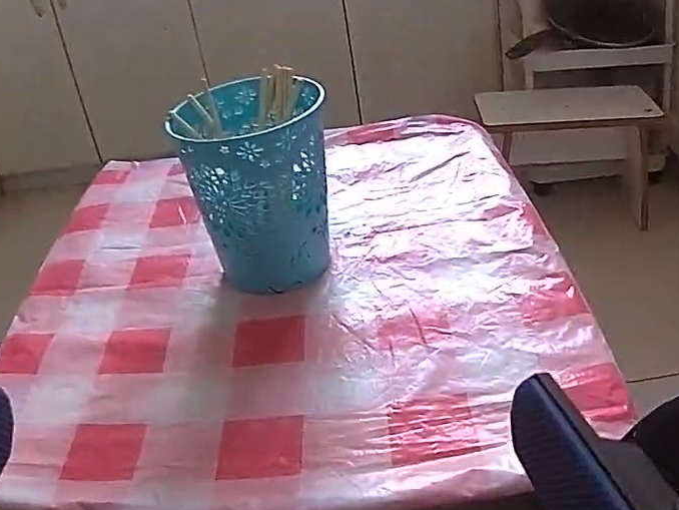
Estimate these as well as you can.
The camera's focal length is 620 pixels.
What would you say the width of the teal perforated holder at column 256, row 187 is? 4.3 inches
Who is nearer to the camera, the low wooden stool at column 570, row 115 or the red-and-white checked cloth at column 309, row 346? The red-and-white checked cloth
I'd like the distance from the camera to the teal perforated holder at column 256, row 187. 18.8 inches
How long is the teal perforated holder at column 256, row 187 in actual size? 7.8 inches
